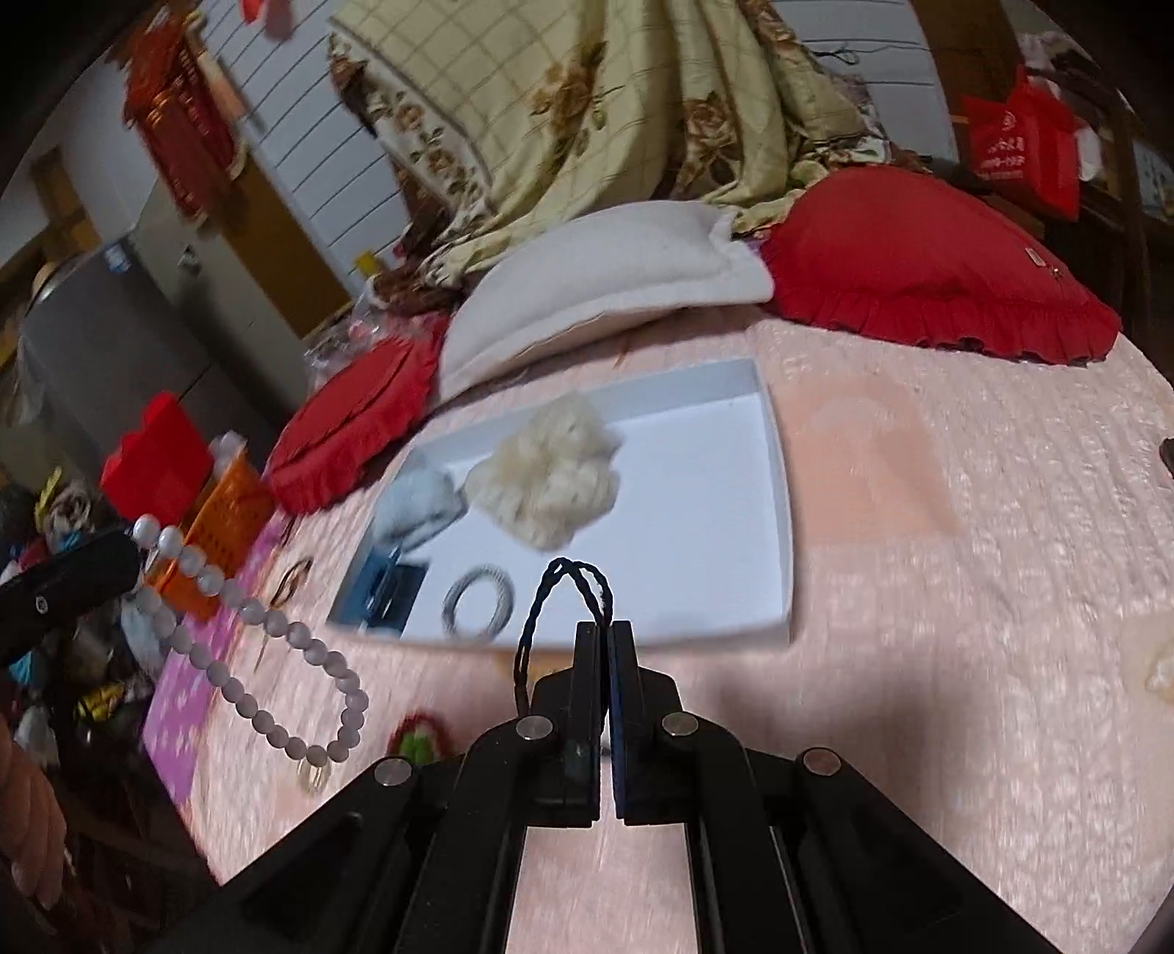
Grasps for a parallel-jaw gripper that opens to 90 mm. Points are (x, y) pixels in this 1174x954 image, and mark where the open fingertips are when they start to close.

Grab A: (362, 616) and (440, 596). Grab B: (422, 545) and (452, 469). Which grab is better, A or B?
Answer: B

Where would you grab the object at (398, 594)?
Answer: [[371, 655], [426, 561]]

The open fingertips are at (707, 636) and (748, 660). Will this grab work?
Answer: No

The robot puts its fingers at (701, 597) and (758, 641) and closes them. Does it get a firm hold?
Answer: No

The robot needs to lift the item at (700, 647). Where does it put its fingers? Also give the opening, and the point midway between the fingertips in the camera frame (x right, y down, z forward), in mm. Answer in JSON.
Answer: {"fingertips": [[728, 624], [735, 672]], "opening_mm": 27, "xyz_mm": [68, 61, 206]}

